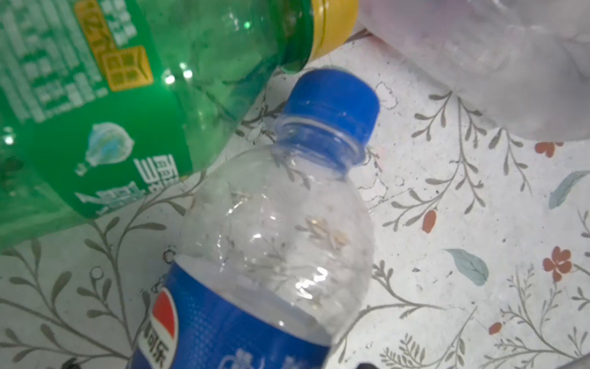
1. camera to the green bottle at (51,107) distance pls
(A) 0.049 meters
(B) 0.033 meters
A
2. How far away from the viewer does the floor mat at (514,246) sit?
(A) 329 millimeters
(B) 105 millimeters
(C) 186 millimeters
C
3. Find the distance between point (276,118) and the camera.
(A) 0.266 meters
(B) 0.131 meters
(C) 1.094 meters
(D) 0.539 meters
B
